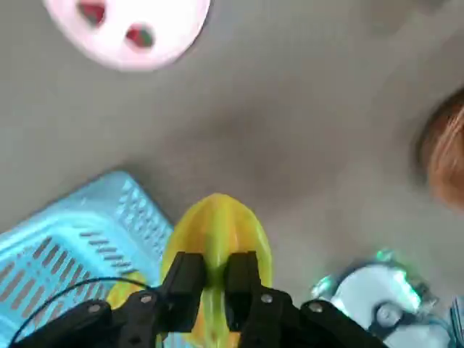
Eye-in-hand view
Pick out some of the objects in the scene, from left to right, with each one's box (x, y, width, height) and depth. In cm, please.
blue plastic basket: [0, 172, 173, 175]; 29.4 cm
pink plate: [44, 0, 166, 70]; 36.5 cm

